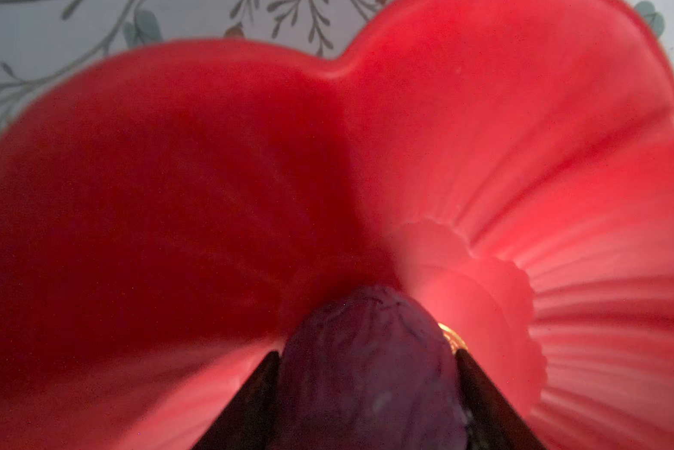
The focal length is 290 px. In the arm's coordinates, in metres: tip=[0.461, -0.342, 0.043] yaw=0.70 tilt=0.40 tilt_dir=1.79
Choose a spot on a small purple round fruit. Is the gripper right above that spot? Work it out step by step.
Small purple round fruit: pixel (368, 380)
Spot straight below the gripper: (351, 332)
Error right in the picture ≈ -0.004 m
Error up in the picture ≈ 0.015 m (measured parallel to the ground, though from here the point appears below the landing spot)
Picture right, in the arm's axes = (cos(yaw), sin(yaw)) = (cos(0.70), sin(0.70)) = (0.765, 0.644)
Picture up, in the arm's axes = (-sin(yaw), cos(yaw)) = (-0.644, 0.765)
Move = error right × picture right + error up × picture up = -0.004 × (0.765, 0.644) + 0.015 × (-0.644, 0.765) = (-0.013, 0.009) m
Target = tip + move = (0.461, -0.342) + (-0.013, 0.009) = (0.448, -0.333) m
Distance to move = √((-0.013)² + 0.009²) = 0.016 m
Lined up (within 0.02 m)? 0.016 < 0.02, so yes
